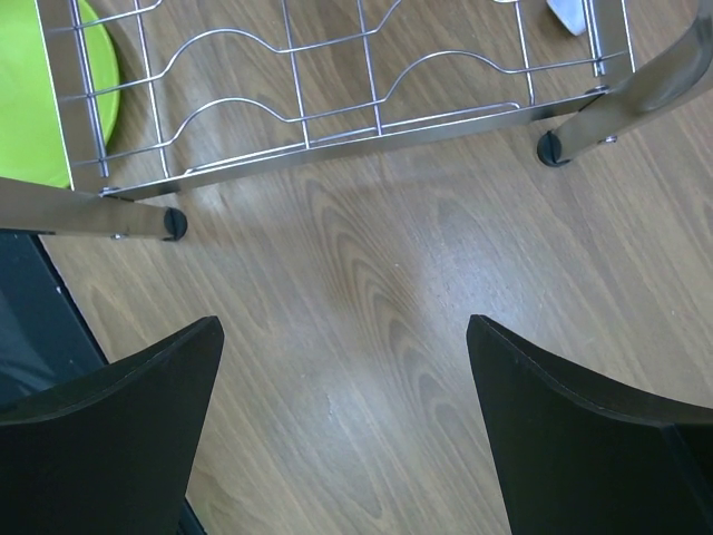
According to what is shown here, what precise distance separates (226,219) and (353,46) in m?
0.142

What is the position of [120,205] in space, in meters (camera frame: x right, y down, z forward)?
(-0.129, -0.035, 0.235)

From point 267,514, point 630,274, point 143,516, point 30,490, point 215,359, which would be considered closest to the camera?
point 30,490

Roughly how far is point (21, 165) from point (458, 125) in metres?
0.295

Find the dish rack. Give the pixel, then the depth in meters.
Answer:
(636, 99), 0.175 meters

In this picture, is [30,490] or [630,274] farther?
[630,274]

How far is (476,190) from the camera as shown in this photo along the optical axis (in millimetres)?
285

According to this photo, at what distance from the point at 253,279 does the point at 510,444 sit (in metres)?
0.223

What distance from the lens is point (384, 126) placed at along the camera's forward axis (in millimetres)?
277

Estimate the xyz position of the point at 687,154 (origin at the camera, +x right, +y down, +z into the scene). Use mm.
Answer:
(209, -74, 275)

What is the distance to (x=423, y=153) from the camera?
0.939ft

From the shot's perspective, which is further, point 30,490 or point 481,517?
point 481,517

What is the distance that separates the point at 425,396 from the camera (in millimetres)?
295

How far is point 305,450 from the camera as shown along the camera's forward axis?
30.2 centimetres

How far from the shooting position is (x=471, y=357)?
145 millimetres

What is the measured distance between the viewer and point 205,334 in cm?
13.5

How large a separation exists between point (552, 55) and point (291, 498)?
0.345 m

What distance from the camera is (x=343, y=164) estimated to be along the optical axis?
0.290 meters
